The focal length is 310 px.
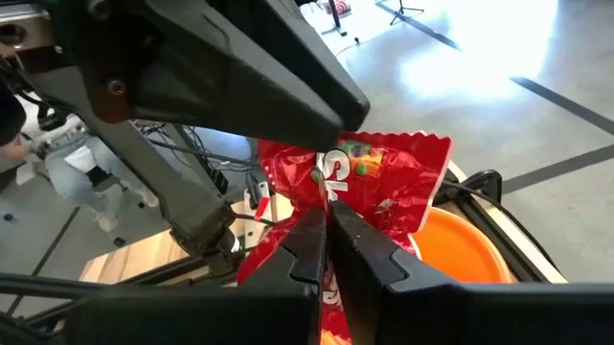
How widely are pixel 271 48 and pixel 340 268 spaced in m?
0.077

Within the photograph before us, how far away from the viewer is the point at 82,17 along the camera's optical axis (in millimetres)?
80

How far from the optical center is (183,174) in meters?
0.423

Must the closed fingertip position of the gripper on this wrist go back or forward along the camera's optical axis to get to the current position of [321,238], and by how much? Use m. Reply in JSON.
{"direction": "back", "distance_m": 0.029}

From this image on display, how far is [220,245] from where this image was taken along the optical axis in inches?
18.16

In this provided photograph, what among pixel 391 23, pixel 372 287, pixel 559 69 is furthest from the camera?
pixel 391 23

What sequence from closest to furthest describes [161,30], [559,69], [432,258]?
[161,30] < [432,258] < [559,69]

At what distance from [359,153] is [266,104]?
0.036m

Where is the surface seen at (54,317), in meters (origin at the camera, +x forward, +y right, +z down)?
(0.556, -0.449, 0.263)

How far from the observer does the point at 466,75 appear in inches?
89.63

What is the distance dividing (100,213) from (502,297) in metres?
2.654

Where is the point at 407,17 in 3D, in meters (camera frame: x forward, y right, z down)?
(3.591, 1.177, -1.770)

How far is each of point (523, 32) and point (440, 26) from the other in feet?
2.674

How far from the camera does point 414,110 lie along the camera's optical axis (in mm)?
2163

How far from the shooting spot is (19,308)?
80.43 inches

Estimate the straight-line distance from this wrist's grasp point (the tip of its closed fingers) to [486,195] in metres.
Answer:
0.410

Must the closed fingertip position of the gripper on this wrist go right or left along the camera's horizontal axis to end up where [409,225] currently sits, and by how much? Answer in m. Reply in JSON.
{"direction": "right", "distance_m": 0.024}

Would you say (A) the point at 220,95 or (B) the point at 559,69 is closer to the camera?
(A) the point at 220,95

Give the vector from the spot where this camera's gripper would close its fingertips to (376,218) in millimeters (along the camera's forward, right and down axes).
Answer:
(-4, 13, -2)

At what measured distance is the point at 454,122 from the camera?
191.5cm

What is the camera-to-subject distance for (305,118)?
9.0cm

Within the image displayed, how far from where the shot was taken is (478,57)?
2408 millimetres

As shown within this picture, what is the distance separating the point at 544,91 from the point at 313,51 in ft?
7.510

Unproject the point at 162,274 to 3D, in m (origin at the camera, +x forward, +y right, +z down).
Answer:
(0.546, -0.250, 0.181)

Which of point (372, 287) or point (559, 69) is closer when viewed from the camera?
point (372, 287)

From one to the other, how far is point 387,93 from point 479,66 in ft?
2.242
